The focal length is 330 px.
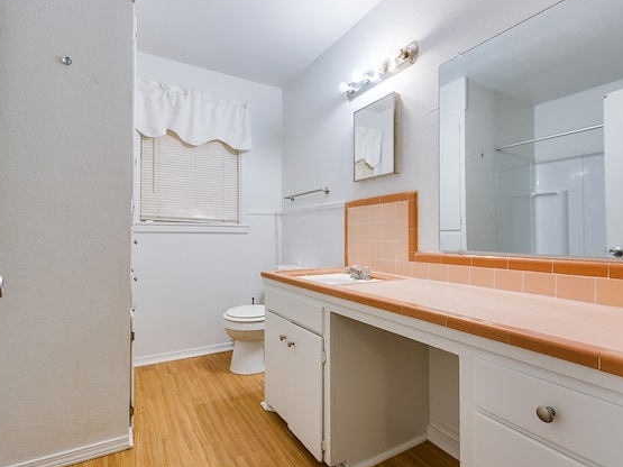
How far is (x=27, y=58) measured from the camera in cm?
132

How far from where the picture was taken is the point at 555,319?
0.85 m

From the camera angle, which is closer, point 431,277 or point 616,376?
point 616,376

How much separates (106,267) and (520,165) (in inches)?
69.8

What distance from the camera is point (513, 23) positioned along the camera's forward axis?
133 centimetres

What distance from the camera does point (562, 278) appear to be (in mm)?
1141

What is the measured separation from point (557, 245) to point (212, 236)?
7.52 ft

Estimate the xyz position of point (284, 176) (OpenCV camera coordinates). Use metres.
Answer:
(-0.25, -0.52, 3.05)

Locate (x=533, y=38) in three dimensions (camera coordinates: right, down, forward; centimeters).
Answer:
(84, -74, 128)

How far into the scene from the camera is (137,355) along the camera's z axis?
2464 mm

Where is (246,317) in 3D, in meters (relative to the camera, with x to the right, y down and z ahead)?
(-0.44, 0.57, 2.26)

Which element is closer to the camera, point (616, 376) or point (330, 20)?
point (616, 376)

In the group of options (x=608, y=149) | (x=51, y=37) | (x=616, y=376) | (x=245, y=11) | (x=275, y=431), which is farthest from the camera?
(x=245, y=11)

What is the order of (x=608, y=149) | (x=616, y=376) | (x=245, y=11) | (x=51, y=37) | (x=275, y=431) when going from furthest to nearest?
(x=245, y=11), (x=275, y=431), (x=51, y=37), (x=608, y=149), (x=616, y=376)

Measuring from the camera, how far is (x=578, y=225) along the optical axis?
3.73 ft

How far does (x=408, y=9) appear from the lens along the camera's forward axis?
1771mm

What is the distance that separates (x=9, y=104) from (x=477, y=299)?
6.21 ft

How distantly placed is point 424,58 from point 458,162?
58cm

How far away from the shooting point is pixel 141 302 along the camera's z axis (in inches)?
97.5

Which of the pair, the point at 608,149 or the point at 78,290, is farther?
the point at 78,290

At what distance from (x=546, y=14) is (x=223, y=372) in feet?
8.48

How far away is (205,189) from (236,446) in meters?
1.89

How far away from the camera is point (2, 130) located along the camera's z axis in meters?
1.28
